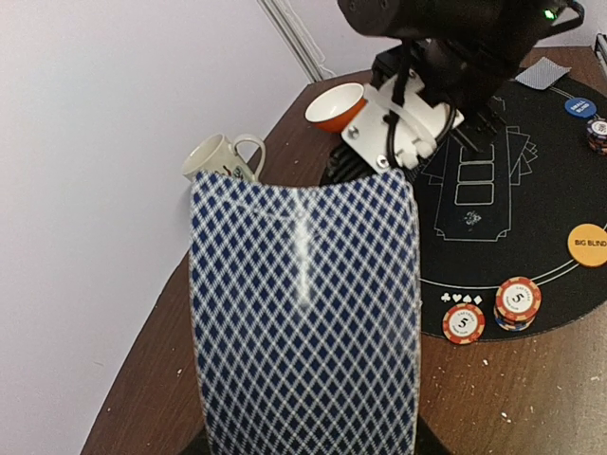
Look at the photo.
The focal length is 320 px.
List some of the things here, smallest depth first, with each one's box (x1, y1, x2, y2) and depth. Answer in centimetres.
red poker chip: [496, 277, 542, 322], 22.2 cm
red poker chip: [443, 303, 486, 345], 26.0 cm
black poker mat: [414, 79, 607, 341], 30.0 cm
white mug: [182, 135, 266, 182], 45.4 cm

